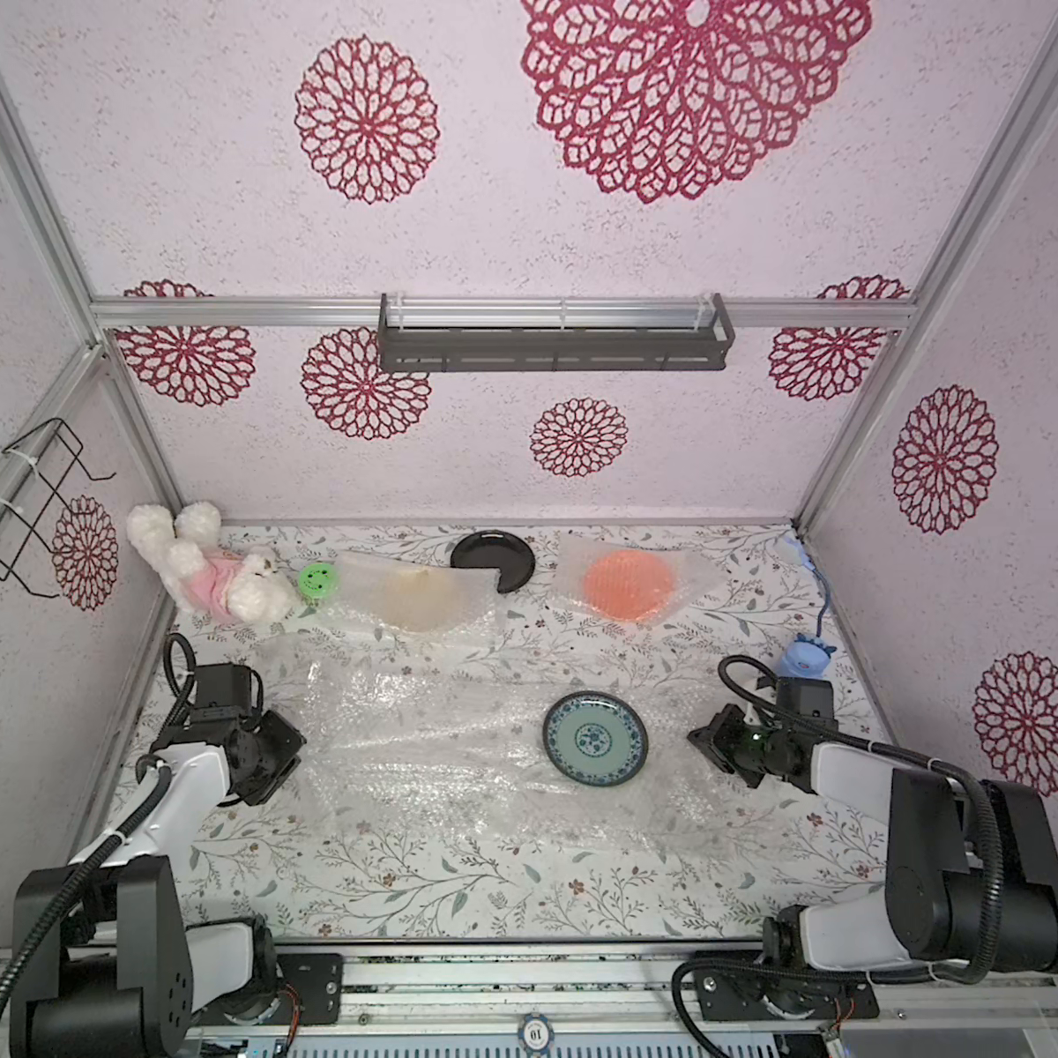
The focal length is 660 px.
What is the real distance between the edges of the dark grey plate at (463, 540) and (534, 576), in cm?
14.1
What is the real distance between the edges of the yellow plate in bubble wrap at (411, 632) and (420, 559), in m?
0.157
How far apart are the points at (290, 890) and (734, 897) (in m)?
0.558
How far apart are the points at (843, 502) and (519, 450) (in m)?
0.595
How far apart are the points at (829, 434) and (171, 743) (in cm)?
112.3
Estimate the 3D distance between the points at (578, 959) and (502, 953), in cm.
9.1
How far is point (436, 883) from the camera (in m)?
0.833
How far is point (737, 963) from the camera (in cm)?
76.8
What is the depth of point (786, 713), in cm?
78.0
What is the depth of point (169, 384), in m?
1.046
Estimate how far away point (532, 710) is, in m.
0.972
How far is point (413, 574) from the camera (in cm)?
113.5
